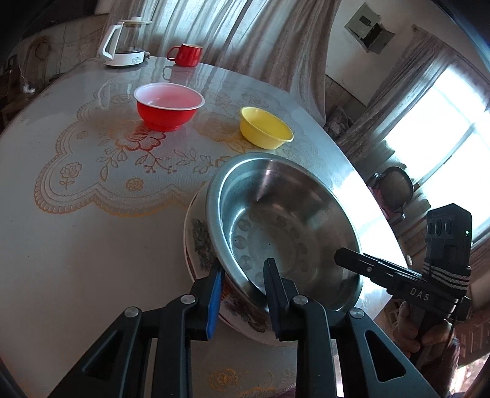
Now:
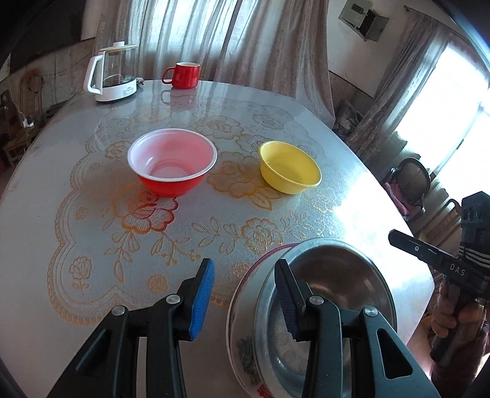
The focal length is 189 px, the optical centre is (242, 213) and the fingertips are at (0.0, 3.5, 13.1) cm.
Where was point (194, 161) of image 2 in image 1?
[185, 104]
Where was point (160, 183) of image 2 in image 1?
[154, 109]
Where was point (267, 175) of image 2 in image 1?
[244, 128]
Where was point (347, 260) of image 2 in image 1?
[306, 185]
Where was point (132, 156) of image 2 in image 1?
[136, 94]
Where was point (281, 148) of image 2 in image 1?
[260, 114]
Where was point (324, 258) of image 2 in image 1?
[284, 176]
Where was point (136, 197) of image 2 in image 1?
[131, 129]
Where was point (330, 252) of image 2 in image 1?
[291, 174]
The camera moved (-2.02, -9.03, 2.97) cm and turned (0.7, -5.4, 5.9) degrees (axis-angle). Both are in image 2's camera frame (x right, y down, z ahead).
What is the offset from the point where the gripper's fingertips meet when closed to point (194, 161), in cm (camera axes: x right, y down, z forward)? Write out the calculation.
Same point in image 1: (185, 104)
Lens distortion: too large to triangulate
Depth by eye ≈ 26.3 cm
Right of the camera ≈ -7.0 cm
Down from the camera ≈ -7.6 cm
From the fingertips = (right, down, depth) - fingertips = (-7.0, -7.6, 26.3) - (0.0, 3.5, 13.1) = (-7.0, -11.1, 13.2) cm
Would the fingertips close on that exact spot? no
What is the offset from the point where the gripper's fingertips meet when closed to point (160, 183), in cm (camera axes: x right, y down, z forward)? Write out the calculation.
Same point in image 1: (154, 109)
Lens distortion: too large to triangulate
Depth by eye ≈ 19.0 cm
Right of the camera ≈ -8.9 cm
Down from the camera ≈ -3.3 cm
From the fingertips = (right, down, depth) - fingertips = (-8.9, -3.3, 19.0) - (0.0, 3.5, 13.1) = (-8.9, -6.8, 5.9) cm
Would the fingertips close on that exact spot? no
